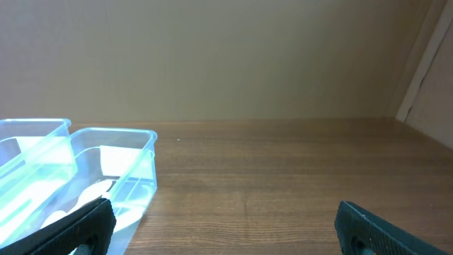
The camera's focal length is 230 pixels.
The off-center distance of the container @ (104,156) from the gripper centerline is 20.0 centimetres left.
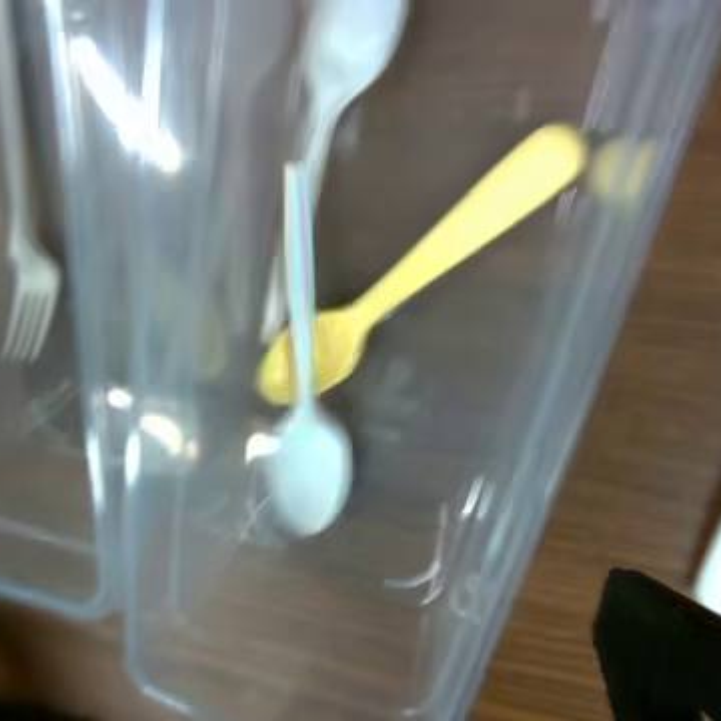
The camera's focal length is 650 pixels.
The off-center distance of the pale yellow utensil @ (539,169) from the gripper centerline is 9.1 centimetres right.
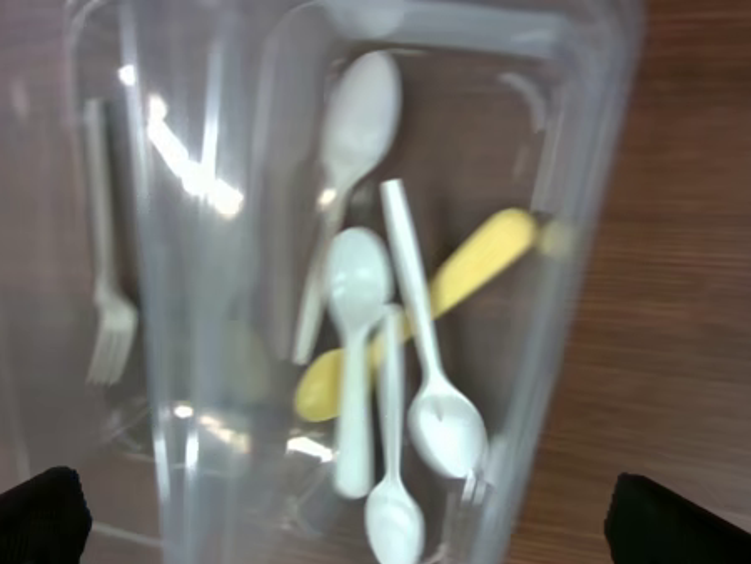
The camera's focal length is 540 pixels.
The off-center distance of the white spoon @ (367,97) from the gripper centerline is 0.9 centimetres right.
